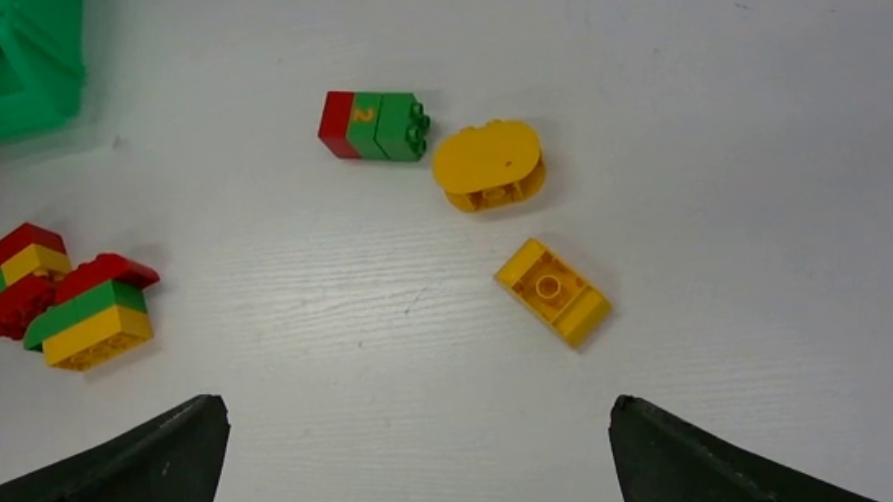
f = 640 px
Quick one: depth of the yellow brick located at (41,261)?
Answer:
About 17.8in.
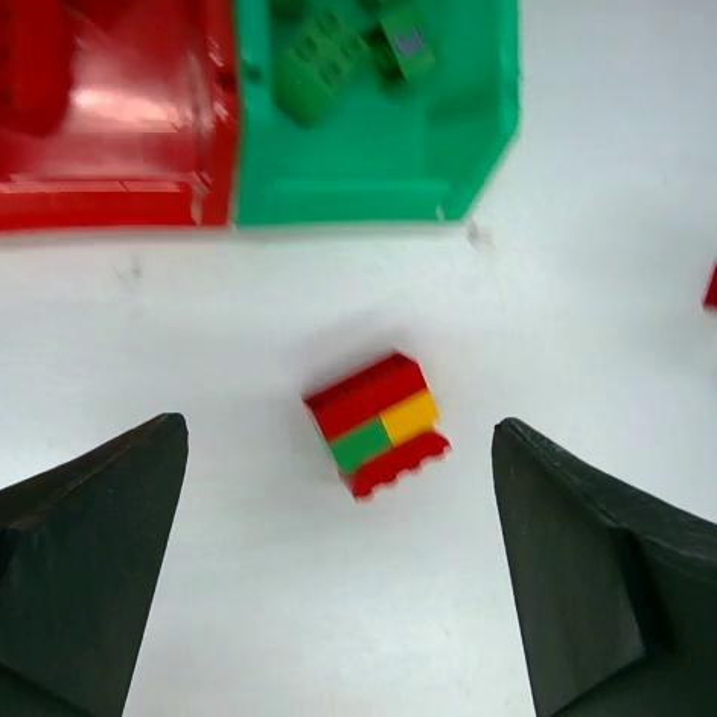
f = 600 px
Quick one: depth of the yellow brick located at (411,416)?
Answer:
About 12.9in.
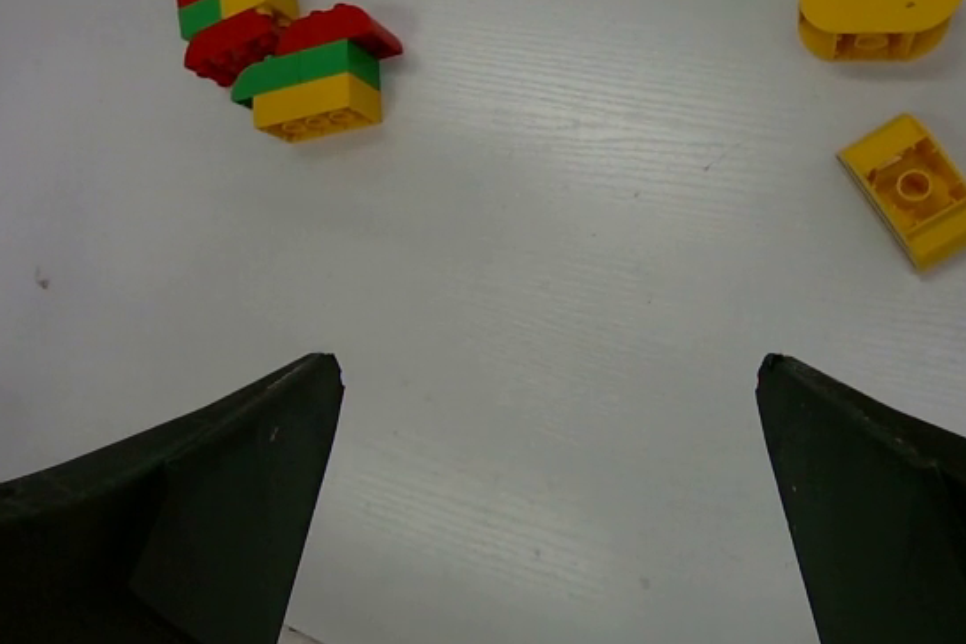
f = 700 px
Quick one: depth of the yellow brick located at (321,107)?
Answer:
About 14.6in.
